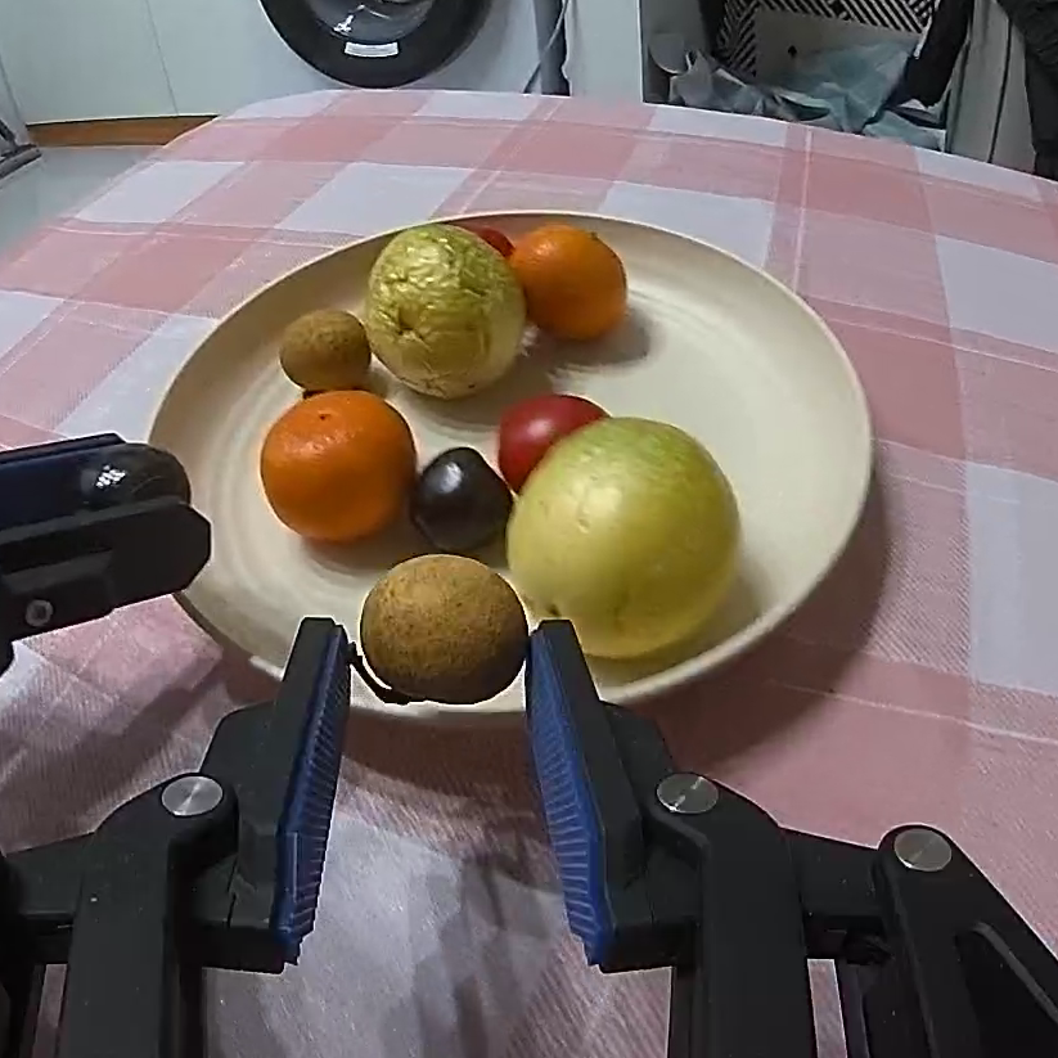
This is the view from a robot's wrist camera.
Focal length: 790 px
For my lab report, what is the width of the small brown fruit seen at (444,624)? I need it in mm. Leave out the unit.
25
Work out whether the small brown fruit seen at (444,624) or the plate seen at (721,351) is the more distant one.
plate
